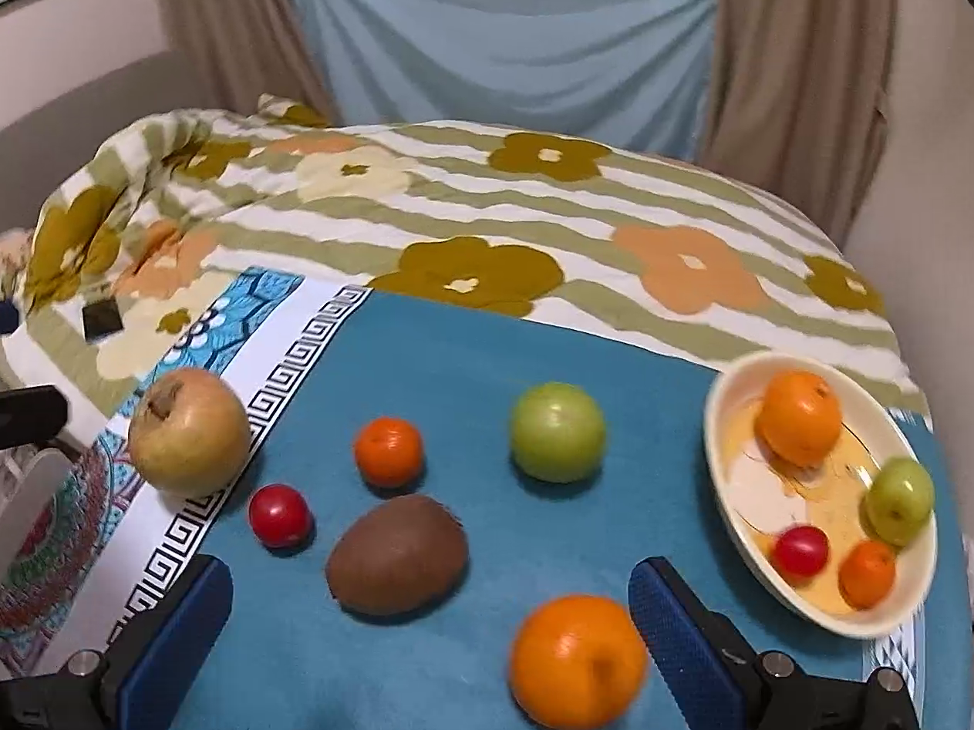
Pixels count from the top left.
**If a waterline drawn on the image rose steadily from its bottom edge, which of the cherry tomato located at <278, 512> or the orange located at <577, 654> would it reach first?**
the orange

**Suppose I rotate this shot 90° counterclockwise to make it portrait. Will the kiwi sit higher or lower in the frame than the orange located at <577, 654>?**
lower

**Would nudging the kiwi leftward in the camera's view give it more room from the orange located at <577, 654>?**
yes

